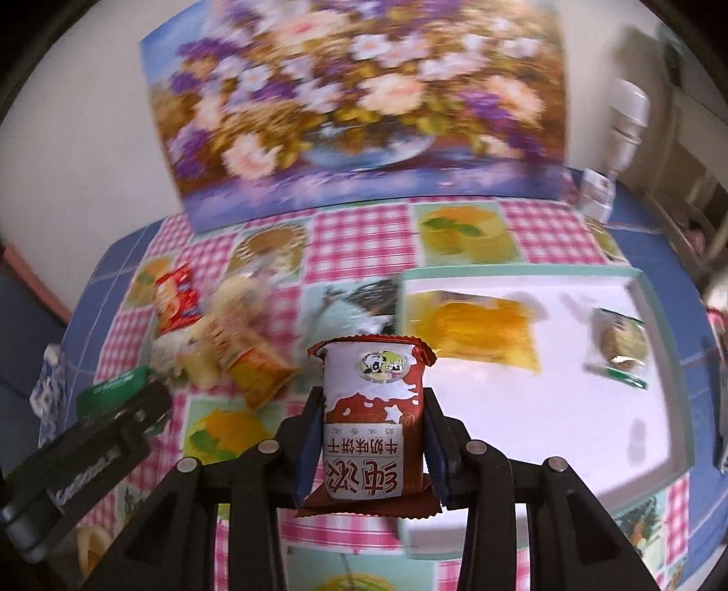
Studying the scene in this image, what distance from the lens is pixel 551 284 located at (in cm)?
24.3

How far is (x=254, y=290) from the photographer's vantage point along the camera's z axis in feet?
0.84

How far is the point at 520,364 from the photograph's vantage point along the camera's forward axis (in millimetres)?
192

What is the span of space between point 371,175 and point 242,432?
334 mm

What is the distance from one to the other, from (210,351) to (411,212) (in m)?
0.28

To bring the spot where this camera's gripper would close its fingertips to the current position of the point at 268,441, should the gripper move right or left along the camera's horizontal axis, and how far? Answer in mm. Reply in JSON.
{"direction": "left", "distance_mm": 32}

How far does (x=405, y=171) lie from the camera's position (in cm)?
32.5

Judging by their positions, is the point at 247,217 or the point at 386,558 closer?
the point at 386,558

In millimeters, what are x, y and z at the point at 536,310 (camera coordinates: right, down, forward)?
(162, -9, 236)

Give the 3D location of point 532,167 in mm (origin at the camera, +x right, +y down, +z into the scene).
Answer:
(225, -210, 293)

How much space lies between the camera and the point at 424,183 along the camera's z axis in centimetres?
33.4

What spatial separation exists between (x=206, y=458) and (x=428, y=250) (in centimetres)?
31.6

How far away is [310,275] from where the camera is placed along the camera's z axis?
30.1cm

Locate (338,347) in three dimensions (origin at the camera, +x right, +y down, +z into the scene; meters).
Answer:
(-0.012, 0.011, 0.112)

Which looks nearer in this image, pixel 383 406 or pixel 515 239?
pixel 383 406

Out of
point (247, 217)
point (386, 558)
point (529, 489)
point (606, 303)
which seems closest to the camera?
point (529, 489)

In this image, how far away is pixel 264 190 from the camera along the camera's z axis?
1.151 ft

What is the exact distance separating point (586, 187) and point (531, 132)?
12.4 cm

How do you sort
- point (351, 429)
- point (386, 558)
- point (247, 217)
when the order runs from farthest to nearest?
point (247, 217) → point (386, 558) → point (351, 429)

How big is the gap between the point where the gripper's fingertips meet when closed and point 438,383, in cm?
10.5

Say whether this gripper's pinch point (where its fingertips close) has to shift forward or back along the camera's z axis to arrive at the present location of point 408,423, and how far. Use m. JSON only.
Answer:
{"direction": "back", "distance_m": 0.031}

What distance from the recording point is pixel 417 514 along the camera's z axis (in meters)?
0.08

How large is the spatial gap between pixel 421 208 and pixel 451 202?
4.4cm

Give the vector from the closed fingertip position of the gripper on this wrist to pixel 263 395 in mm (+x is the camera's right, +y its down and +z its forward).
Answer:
(-89, 26, 87)

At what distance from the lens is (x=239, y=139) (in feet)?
0.96

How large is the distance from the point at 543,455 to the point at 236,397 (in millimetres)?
275
